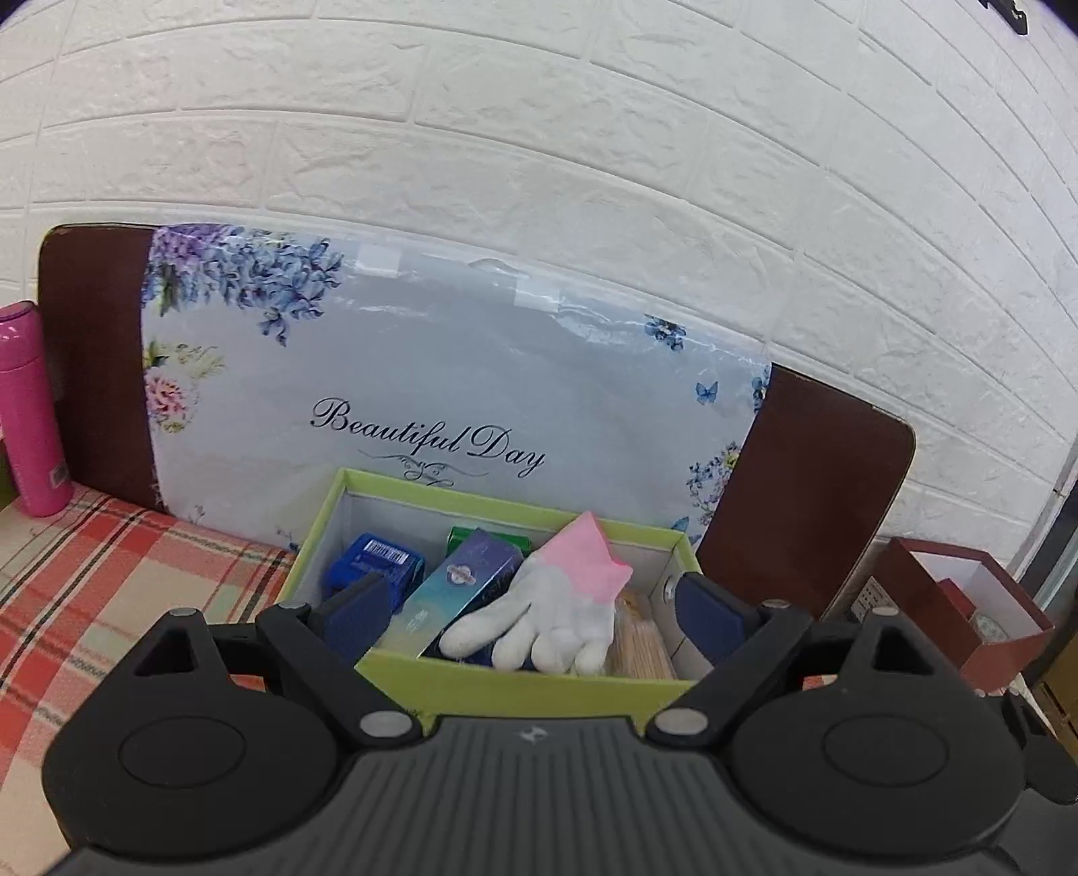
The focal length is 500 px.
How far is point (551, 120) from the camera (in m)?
0.279
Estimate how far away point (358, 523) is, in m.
0.372
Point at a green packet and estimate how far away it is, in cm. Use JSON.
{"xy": [459, 537], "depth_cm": 36.7}
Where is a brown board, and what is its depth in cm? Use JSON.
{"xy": [809, 492], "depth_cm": 40.1}
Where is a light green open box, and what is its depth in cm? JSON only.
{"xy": [317, 533], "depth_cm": 29.4}
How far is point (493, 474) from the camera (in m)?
0.369
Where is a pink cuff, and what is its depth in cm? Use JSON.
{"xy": [581, 562], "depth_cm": 35.0}
